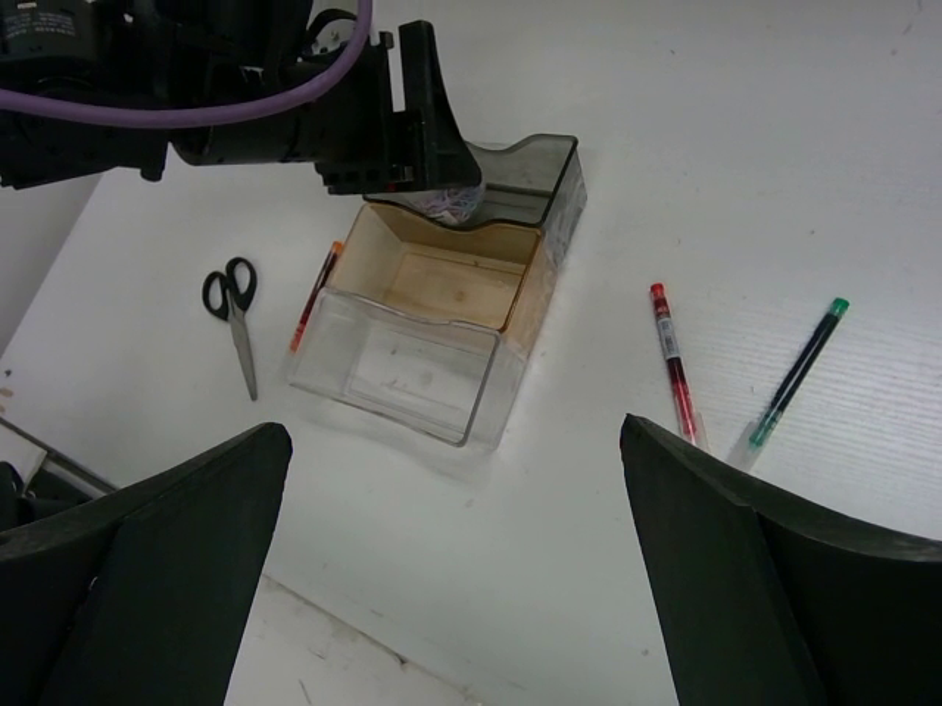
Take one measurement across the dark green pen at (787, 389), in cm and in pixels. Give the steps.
Real size: about 11.5 cm
Opposite edges: (751, 450), (842, 299)
Size in pixels = sqrt((842 - 751)^2 + (450 - 299)^2) = 176 px
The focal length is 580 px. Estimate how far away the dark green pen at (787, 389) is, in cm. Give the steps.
Depth = focal length * real size / size in pixels = 580 * 11.5 / 176 = 37.9 cm
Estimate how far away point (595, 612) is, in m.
0.37
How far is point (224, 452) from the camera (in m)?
0.12
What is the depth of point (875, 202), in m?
0.39
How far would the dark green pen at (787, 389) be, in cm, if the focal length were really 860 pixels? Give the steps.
Depth = focal length * real size / size in pixels = 860 * 11.5 / 176 = 56.2 cm
